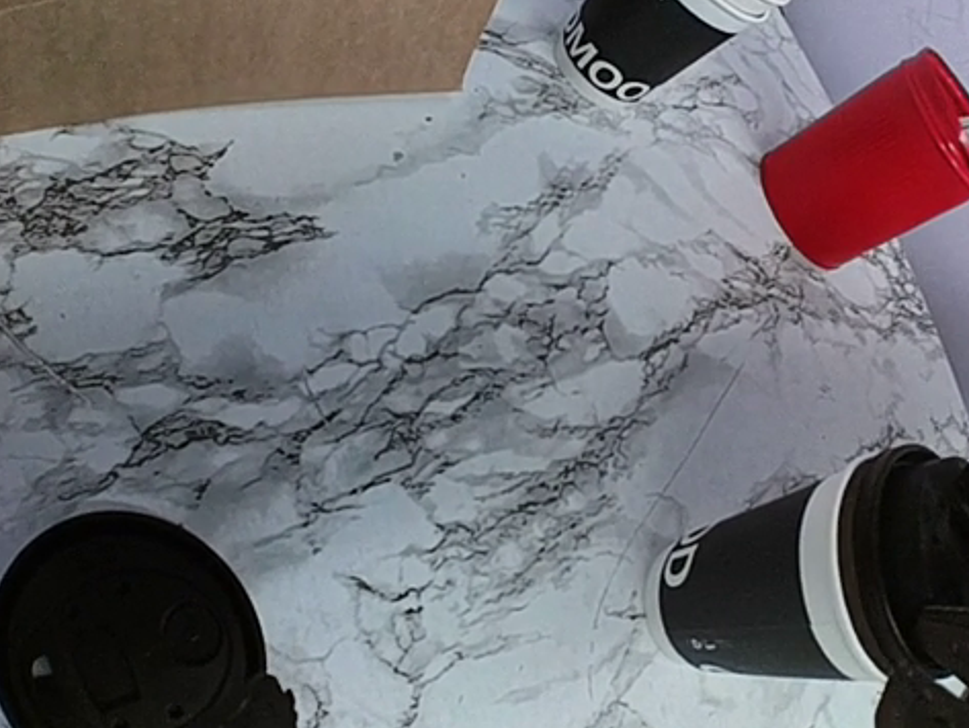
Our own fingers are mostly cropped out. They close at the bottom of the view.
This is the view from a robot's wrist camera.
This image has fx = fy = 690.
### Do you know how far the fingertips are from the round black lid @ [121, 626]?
About 145 millimetres.

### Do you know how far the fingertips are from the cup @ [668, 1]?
About 332 millimetres.

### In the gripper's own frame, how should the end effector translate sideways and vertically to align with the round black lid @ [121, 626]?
Left: 129 millimetres / down: 46 millimetres.

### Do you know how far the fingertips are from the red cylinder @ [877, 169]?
About 421 millimetres.

